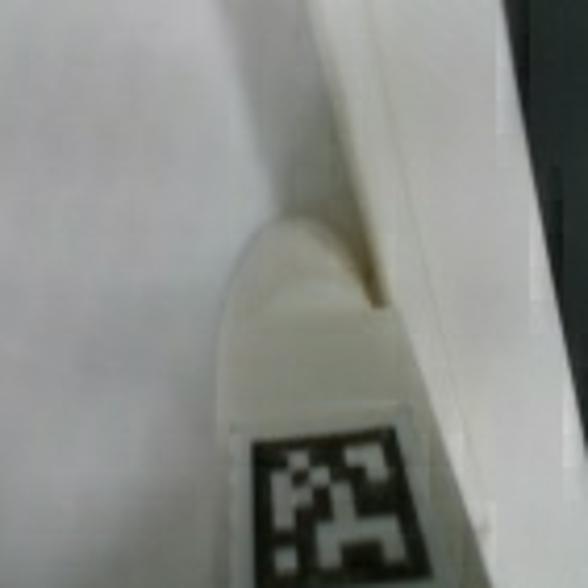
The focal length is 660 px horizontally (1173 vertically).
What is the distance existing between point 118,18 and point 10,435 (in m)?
0.056

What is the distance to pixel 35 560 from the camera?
5.82 inches

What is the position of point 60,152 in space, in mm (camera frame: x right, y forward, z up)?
(-47, 134, 16)

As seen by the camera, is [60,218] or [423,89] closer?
[423,89]

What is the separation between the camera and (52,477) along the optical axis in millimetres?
145

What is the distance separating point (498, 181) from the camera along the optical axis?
11.9 centimetres

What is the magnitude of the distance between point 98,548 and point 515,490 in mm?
91

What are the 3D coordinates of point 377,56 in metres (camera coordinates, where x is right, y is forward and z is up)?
(0.014, 0.113, 0.023)

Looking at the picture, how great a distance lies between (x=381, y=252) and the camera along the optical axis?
0.394 feet

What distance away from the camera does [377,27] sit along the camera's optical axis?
0.112 meters

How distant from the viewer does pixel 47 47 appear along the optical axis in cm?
13.1

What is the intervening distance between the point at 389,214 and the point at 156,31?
0.052 metres

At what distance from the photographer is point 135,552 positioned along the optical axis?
15.0cm

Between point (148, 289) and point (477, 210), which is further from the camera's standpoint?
point (148, 289)

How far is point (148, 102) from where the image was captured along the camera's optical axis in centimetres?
13.5

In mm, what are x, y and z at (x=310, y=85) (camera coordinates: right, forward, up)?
(4, 138, 24)

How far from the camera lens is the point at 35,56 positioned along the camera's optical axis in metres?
0.131

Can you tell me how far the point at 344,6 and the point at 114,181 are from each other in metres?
0.054

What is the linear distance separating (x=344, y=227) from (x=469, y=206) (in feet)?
0.106

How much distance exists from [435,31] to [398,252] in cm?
2.3
